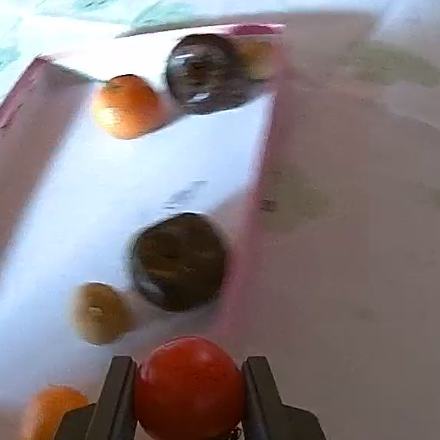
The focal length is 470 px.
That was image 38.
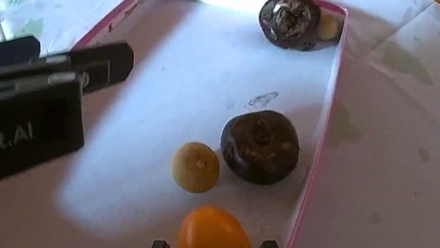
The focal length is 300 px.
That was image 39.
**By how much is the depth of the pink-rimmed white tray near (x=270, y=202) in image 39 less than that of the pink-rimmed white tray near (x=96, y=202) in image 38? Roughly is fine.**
9 cm

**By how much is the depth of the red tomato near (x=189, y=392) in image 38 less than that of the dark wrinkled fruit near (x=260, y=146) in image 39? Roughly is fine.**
5 cm

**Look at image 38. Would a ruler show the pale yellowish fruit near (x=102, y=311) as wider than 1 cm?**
yes

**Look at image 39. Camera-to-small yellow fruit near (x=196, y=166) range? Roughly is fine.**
about 15 cm

